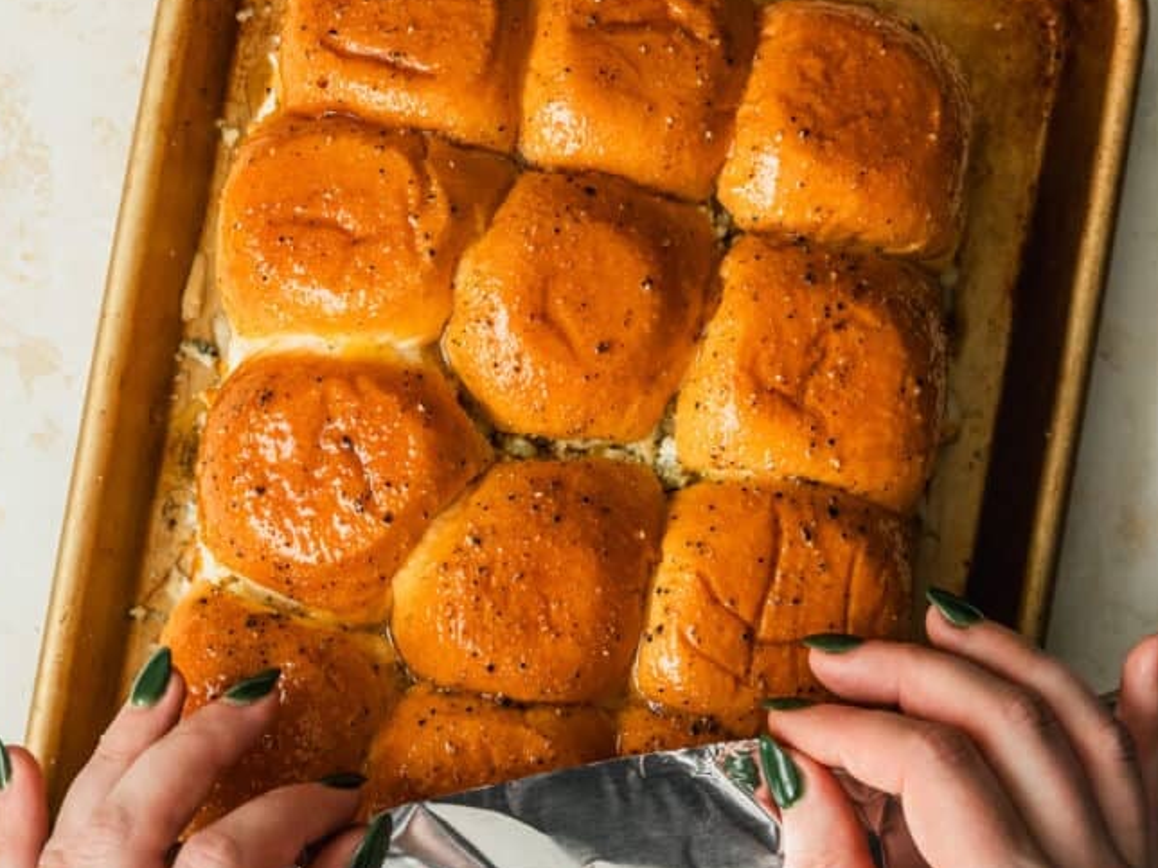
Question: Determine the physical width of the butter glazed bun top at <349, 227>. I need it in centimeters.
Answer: 6.9

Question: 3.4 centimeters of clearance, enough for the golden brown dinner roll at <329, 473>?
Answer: Nope.

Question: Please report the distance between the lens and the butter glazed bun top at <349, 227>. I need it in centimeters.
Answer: 60.5

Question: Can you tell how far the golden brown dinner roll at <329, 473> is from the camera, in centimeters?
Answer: 59.8

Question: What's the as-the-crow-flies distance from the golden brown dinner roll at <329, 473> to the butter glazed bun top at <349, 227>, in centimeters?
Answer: 5.8

